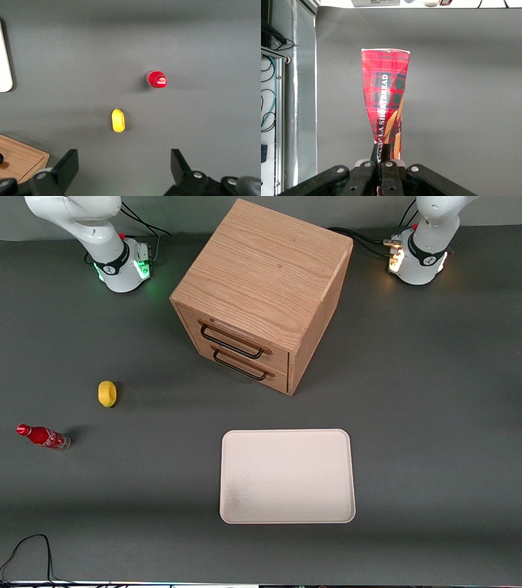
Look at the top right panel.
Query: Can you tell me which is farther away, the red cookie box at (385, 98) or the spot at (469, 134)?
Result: The spot at (469, 134).
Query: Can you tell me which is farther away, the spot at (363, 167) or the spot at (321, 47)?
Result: The spot at (321, 47).
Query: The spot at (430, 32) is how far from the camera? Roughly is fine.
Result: 56 cm.
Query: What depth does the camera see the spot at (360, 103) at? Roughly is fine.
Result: 57 cm.
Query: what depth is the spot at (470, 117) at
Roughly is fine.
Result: 56 cm.
